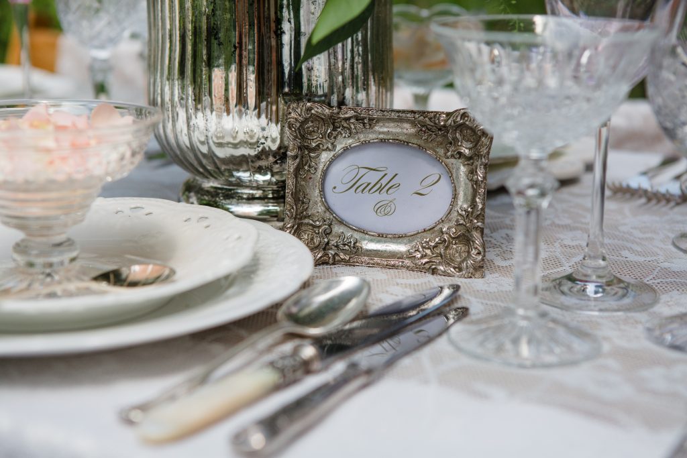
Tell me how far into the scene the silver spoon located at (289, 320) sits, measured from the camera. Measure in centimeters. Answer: 45.0 centimeters
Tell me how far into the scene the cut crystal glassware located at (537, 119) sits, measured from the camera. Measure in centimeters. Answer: 44.7 centimeters
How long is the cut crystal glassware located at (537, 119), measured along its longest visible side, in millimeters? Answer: 137 millimeters
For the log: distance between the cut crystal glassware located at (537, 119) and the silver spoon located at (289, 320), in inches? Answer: 4.9 inches
